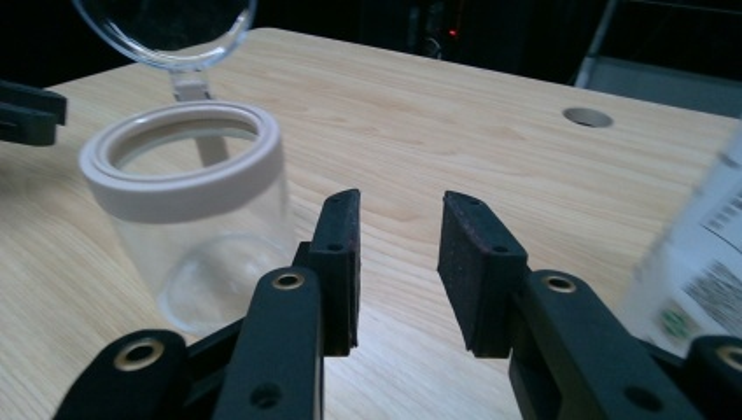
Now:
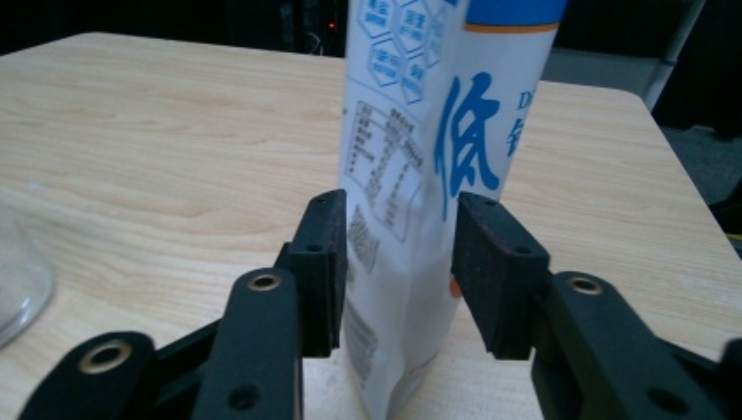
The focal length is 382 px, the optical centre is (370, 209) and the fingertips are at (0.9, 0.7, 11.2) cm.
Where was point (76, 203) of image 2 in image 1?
[295, 190]
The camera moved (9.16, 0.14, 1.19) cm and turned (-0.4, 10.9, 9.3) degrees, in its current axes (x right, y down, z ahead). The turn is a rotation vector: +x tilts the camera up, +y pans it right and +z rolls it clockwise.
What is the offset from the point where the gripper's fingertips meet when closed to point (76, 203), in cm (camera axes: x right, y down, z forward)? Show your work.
Same point in image 1: (295, 190)
Lens distortion: small
Without the rotation = (295, 190) rotated by (0.4, -10.9, -9.3) degrees = (213, 205)
Parallax in x = 213 − 76 = 137 px
Pixels from centre = 213 − 370 = -157 px
Depth = (focal length × move right − pixels from centre × move ahead) ÷ parallax = (382 × 9.16 − (-157) × 1.19) ÷ 137 = (3499.12 − (-186.83)) ÷ 137 = 3685.95 ÷ 137 = 26.9 cm
Right of the camera ≈ -21.0 cm
Down from the camera ≈ -0.4 cm
From the fingertips = (right, down, depth) − fingertips = (-21.0, -0.4, 26.9) − (0.9, 0.7, 11.2) = (-21.9, -1.1, 15.7) cm
Between the fingers? no
